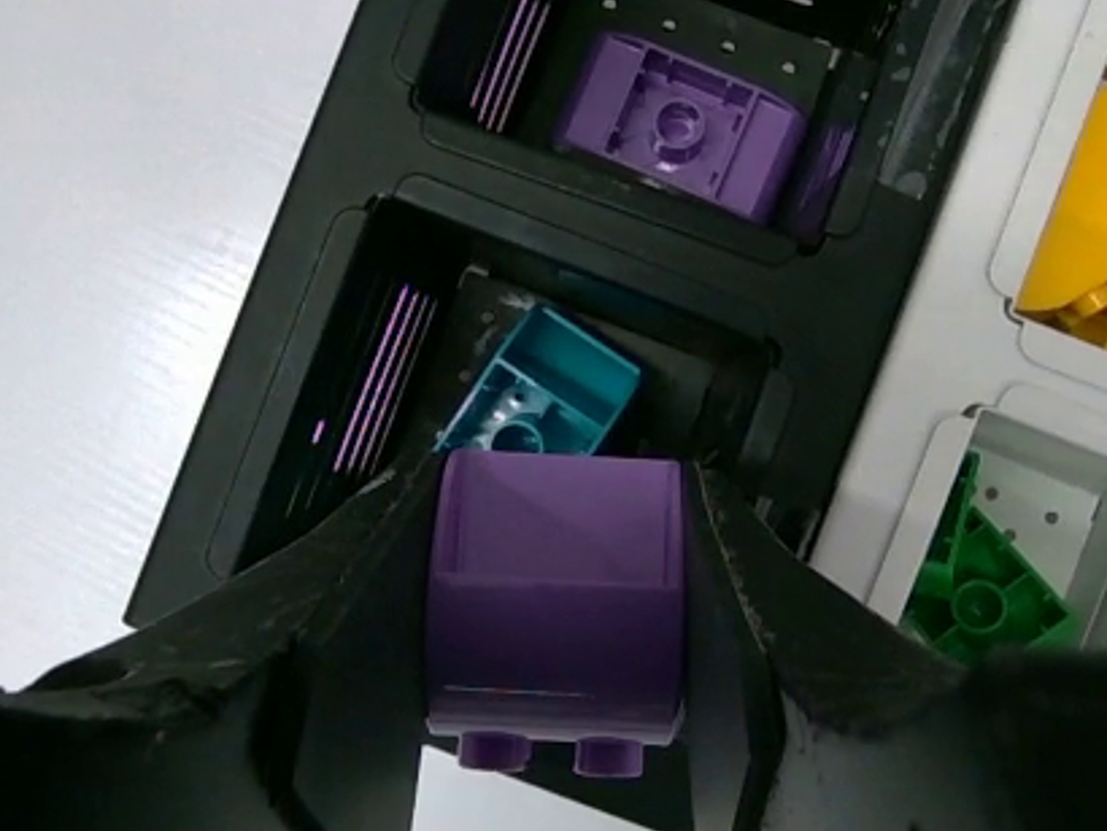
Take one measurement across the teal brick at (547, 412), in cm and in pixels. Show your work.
Physical span ≈ 3.5 cm
Edge pixels: (481, 370), (600, 445)
Span in pixels = sqrt((600 - 481)^2 + (445 - 370)^2) = 141 px
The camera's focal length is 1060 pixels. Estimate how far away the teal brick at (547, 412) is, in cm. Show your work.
Distance from the camera = focal length * physical span / span in pixels = 1060 * 3.5 / 141 = 26.3 cm
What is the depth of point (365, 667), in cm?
9.9
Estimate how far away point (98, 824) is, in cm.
5.2
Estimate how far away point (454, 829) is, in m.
0.307
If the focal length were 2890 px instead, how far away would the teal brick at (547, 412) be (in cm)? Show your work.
Distance from the camera = focal length * physical span / span in pixels = 2890 * 3.5 / 141 = 71.7 cm
